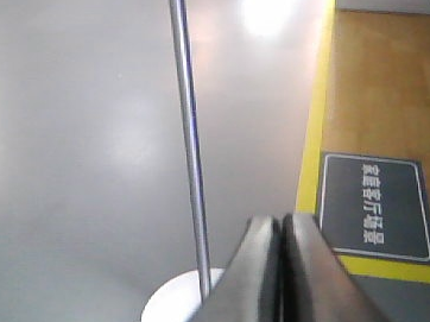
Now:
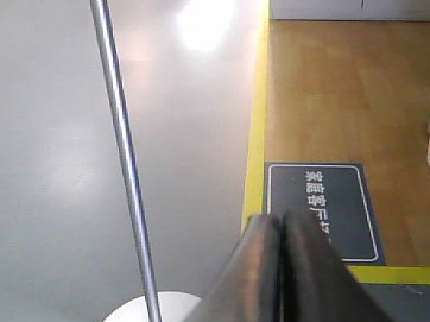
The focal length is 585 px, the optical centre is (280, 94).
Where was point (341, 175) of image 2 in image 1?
[398, 171]
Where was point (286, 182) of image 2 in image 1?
[342, 173]
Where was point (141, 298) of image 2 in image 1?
[195, 272]
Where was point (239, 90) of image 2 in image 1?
[300, 78]
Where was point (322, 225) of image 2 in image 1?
[375, 219]
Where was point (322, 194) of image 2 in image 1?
[378, 188]
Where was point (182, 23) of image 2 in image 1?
[247, 7]
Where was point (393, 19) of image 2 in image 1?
out of view
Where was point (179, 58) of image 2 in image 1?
[243, 42]
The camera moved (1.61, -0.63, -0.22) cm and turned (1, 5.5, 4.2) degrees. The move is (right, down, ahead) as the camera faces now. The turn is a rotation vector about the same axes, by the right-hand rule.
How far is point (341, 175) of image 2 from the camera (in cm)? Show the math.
Same point in image 1: (398, 171)
Lens distortion: small
Corrected for the turn = (398, 171) rotated by (-1, -5.5, -4.2) degrees = (346, 173)
Disparity in x = 346 - 341 = 5 px, too small to triangulate
Depth by eye: about 179.9 cm
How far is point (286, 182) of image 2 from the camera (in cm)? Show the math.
Same point in image 1: (342, 173)
Lens distortion: small
Corrected for the turn = (342, 173) rotated by (-1, -5.5, -4.2) degrees = (292, 180)
Disparity in x = 292 - 286 = 6 px, too small to triangulate
Depth by eye: about 177.1 cm
